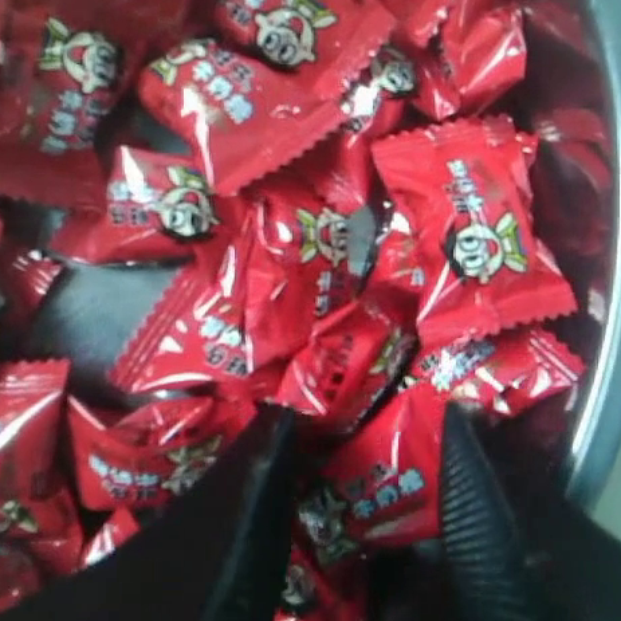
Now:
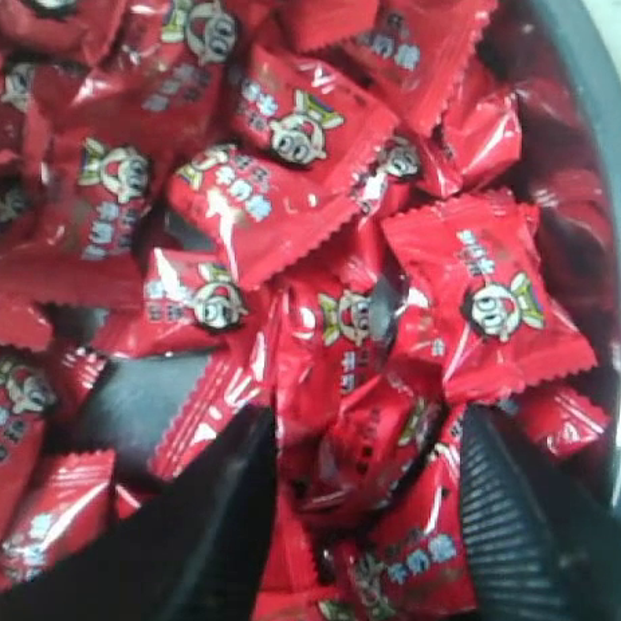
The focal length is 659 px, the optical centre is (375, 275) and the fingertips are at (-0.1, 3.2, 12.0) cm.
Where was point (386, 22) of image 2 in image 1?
out of view
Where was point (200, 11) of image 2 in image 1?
out of view
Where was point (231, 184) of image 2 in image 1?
[209, 81]
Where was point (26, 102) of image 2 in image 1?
out of view
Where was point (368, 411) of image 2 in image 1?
[341, 338]
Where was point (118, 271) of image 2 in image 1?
[80, 168]
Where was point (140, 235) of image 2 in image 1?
[105, 132]
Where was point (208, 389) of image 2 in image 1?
[175, 301]
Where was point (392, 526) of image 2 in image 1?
[357, 456]
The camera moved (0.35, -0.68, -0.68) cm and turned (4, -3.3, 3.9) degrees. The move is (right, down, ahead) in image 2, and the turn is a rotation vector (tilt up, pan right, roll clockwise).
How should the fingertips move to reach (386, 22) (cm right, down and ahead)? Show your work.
Match in image 1: out of view, so can't triangulate
Depth by eye ≈ 12.6 cm
Right of the camera = (x − centre x) × depth / focal length = (386 − 375) × 12.6 / 659 = 0.2 cm
Down from the camera = (y − centre y) × depth / focal length = (22 − 275) × 12.6 / 659 = -4.8 cm
From the fingertips = (right, down, depth) − fingertips = (0.2, -4.8, 12.6) − (-0.1, 3.2, 12.0) = (0.3, -8.0, 0.6) cm
Between the fingers? no
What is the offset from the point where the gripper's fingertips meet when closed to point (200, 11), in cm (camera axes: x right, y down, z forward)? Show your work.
Match in image 1: out of view, so can't triangulate
Depth by eye ≈ 12.3 cm
Right of the camera = (x − centre x) × depth / focal length = (200 − 375) × 12.3 / 659 = -3.3 cm
Down from the camera = (y − centre y) × depth / focal length = (11 − 275) × 12.3 / 659 = -4.9 cm
From the fingertips = (right, down, depth) − fingertips = (-3.3, -4.9, 12.3) − (-0.1, 3.2, 12.0) = (-3.2, -8.1, 0.3) cm
Between the fingers? no
